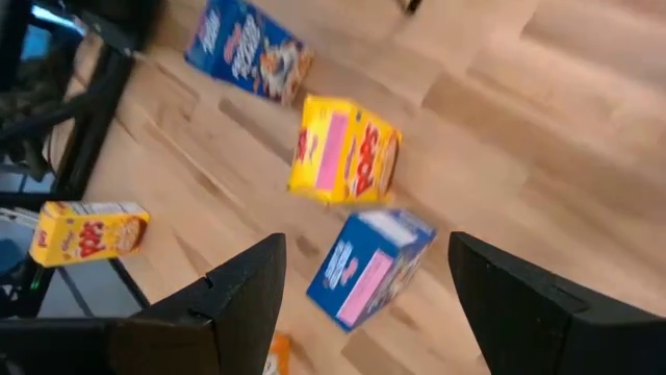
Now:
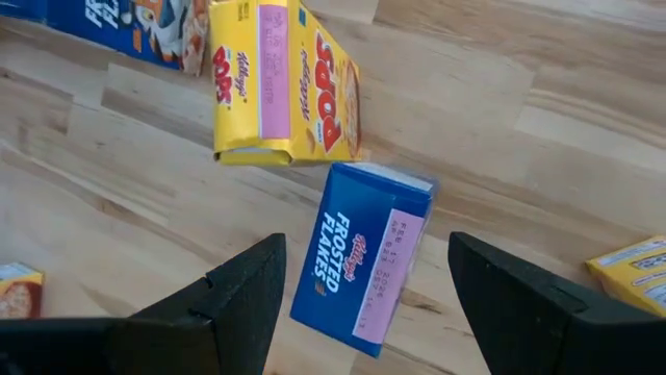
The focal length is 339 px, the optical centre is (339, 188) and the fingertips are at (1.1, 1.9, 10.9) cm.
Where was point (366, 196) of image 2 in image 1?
[365, 236]
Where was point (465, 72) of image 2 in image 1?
[479, 159]
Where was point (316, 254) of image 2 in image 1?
[329, 261]
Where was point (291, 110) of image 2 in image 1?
[337, 174]
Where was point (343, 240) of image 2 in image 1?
[346, 258]
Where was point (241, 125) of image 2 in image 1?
[306, 175]
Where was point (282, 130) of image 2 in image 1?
[328, 184]
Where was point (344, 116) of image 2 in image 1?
[379, 172]
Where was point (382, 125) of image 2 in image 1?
[407, 179]
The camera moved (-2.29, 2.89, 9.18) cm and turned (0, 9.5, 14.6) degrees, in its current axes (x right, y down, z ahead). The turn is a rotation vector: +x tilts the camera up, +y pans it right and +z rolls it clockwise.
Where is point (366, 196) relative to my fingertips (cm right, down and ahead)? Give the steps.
Match in image 1: (365, 236)
Lens distortion: small
Corrected for the turn = (365, 236) rotated by (0, -9.5, -14.6) degrees = (321, 235)
Parallax in x = 321 - 366 = -45 px
Pixels from centre = 321 - 339 = -18 px
Depth = (focal length * move right - pixels from centre * move ahead) / parallax = (339 * (-2.29) - (-18) * 9.18) / (-45) = (-776.31 - (-165.24)) / (-45) = -611.07 / (-45) = 13.6 cm
Right of the camera = (x - centre x) * depth / focal length = (366 - 339) * 13.6 / 339 = 1.1 cm
Down from the camera = (y - centre y) * depth / focal length = (196 - 188) * 13.6 / 339 = 0.3 cm
From the fingertips = (right, down, depth) - fingertips = (1.1, 0.3, 13.6) - (1.1, 1.9, 10.9) = (0.0, -1.6, 2.7) cm
Is that point where the fingertips would close? no
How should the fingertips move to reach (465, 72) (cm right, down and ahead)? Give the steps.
Match in image 1: (479, 159)
Lens distortion: small
Corrected for the turn = (479, 159) rotated by (0, -9.5, -14.6) degrees = (406, 135)
Parallax in y = 135 - 72 = 63 px
Pixels from centre = 135 - 188 = -53 px
Depth = (focal length * move down - pixels from centre * move ahead) / parallax = (339 * 2.89 - (-53) * 9.18) / 63 = (979.71 - (-486.54)) / 63 = 1466.25 / 63 = 23.3 cm
Right of the camera = (x - centre x) * depth / focal length = (465 - 339) * 23.3 / 339 = 8.7 cm
Down from the camera = (y - centre y) * depth / focal length = (72 - 188) * 23.3 / 339 = -8.0 cm
From the fingertips = (right, down, depth) - fingertips = (8.7, -8.0, 23.3) - (1.1, 1.9, 10.9) = (7.6, -9.9, 12.4) cm
Is that point where the fingertips would close? no
